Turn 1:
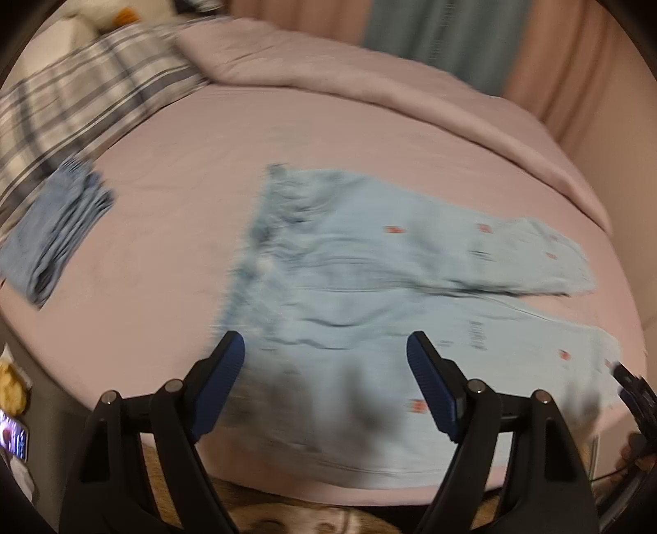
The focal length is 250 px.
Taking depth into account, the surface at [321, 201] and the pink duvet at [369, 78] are 51 centimetres apart.
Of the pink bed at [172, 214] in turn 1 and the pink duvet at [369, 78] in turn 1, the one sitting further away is the pink duvet.
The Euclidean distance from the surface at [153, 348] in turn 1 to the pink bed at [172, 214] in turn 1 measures 16 centimetres.
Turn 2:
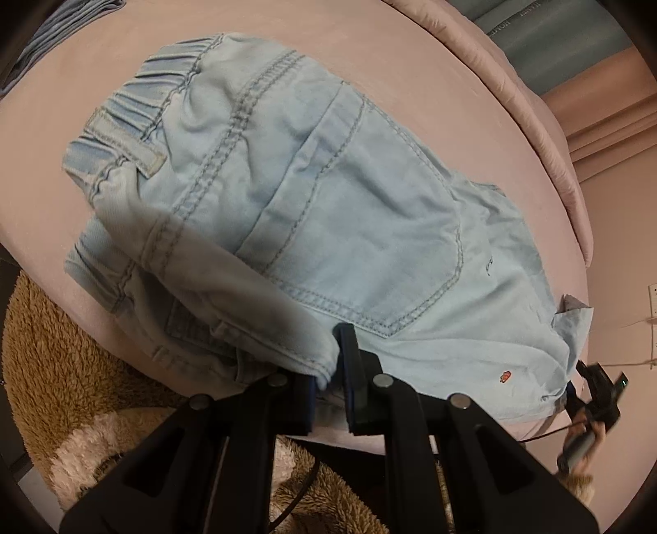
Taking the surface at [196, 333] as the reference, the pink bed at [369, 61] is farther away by 11 centimetres.
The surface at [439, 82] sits 26 centimetres from the camera.
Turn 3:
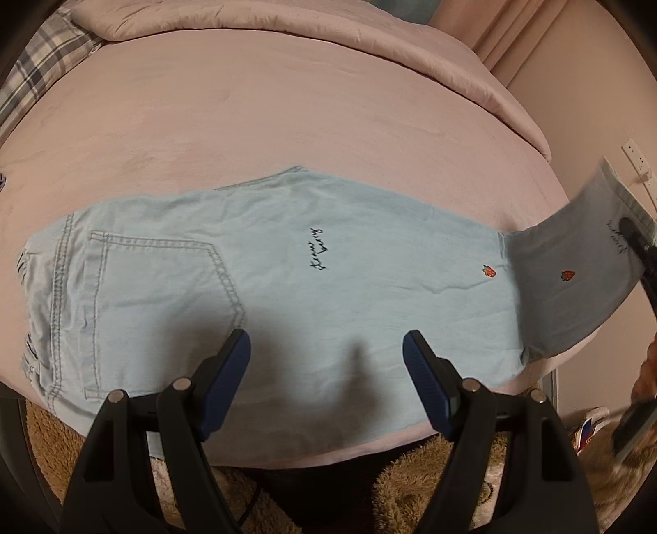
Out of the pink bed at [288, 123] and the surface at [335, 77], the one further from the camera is the surface at [335, 77].
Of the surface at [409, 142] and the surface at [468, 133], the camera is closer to the surface at [409, 142].
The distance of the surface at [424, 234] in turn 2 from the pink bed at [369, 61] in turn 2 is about 20 centimetres.
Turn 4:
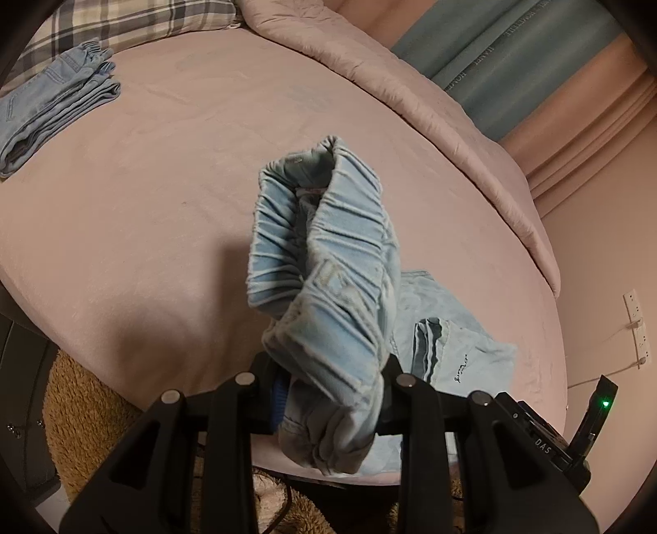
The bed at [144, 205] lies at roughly 16 centimetres from the camera.
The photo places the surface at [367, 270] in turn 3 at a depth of 18 centimetres.
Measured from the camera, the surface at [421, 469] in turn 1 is 14 centimetres away.
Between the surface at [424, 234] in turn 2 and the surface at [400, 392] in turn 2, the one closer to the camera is the surface at [400, 392] in turn 2.
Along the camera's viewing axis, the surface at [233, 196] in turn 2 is 10 centimetres out.
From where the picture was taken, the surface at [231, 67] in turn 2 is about 10 centimetres away.
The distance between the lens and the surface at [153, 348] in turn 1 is 17 centimetres.
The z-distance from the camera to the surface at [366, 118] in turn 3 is 29 centimetres.
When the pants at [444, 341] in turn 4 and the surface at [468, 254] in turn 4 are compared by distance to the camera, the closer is the pants at [444, 341] in turn 4.
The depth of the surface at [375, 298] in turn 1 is 22 centimetres.
